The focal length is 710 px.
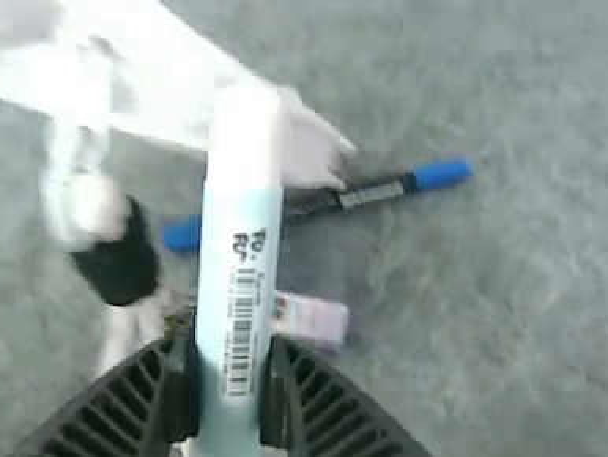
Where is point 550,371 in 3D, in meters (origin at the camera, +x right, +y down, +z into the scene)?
(0.098, 0.057, 0.287)

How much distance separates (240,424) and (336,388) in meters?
0.021

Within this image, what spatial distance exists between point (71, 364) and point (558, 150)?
0.237 m

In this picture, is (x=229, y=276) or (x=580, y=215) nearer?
(x=229, y=276)

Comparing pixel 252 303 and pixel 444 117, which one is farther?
pixel 444 117

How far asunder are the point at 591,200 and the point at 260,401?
240 millimetres

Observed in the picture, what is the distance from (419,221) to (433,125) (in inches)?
2.04

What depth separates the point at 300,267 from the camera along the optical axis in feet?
1.017

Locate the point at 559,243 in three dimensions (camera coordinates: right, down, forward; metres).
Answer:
(0.111, 0.007, 0.312)

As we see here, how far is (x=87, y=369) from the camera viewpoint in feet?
0.959

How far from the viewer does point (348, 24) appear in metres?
0.369

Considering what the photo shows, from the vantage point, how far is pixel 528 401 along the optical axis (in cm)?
28.2

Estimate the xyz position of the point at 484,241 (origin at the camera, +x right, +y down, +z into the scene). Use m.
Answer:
(0.079, 0.006, 0.313)

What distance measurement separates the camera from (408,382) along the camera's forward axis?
0.286 m

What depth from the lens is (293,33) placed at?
36.7 cm

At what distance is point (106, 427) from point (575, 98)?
0.305 meters

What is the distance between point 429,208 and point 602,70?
118mm

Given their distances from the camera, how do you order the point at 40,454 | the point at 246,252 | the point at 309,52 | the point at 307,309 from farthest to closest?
the point at 309,52, the point at 307,309, the point at 246,252, the point at 40,454

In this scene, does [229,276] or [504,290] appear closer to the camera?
[229,276]

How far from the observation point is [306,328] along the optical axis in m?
0.284

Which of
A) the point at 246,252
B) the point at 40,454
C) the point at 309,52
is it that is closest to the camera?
the point at 40,454

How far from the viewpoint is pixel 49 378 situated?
291 millimetres

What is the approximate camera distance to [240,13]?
0.374 m
